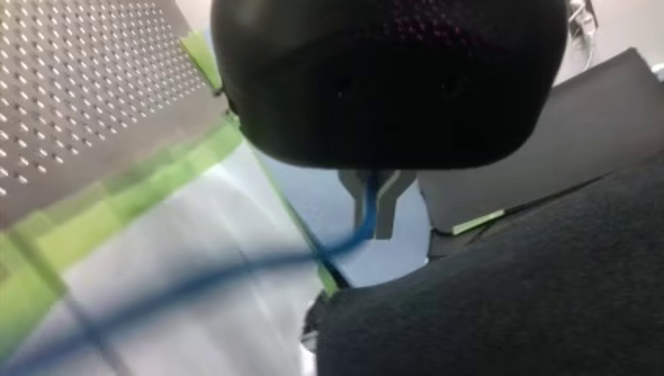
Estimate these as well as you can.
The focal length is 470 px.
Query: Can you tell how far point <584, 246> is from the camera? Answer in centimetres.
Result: That's 60.1 centimetres.
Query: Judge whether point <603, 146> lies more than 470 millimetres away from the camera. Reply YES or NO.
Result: YES
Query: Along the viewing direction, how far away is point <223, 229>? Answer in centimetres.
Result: Its depth is about 54.3 centimetres.
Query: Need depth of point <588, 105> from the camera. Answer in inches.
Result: Maybe 46.2 inches.
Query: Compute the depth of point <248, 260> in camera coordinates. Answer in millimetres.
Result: Roughly 573 millimetres from the viewpoint.
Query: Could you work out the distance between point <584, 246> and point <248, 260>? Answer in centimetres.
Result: Around 42.0 centimetres.
